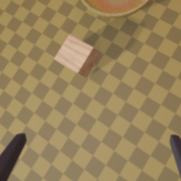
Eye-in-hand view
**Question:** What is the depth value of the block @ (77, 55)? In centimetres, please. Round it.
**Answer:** 21 cm

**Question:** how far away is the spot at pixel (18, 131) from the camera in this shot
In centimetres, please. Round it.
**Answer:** 25 cm

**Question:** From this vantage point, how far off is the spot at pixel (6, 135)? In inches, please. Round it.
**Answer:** 10 in

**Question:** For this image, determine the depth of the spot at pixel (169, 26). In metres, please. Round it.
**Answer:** 0.22 m

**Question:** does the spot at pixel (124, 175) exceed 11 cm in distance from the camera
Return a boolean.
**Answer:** true

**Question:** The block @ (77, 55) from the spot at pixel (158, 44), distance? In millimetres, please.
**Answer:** 89 mm

